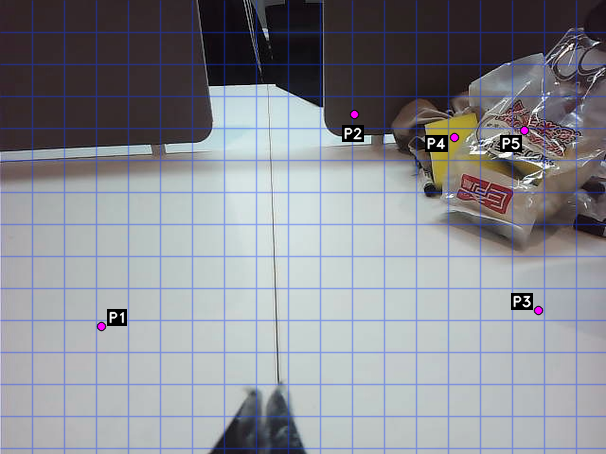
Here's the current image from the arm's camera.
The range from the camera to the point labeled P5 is 49.8 cm.
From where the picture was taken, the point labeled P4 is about 59.8 cm away.
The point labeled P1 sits 36.2 cm from the camera.
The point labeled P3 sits 36.9 cm from the camera.
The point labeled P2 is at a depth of 77.0 cm.
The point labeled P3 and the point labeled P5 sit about 22.9 cm from each other.
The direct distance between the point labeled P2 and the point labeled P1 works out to 55.8 cm.
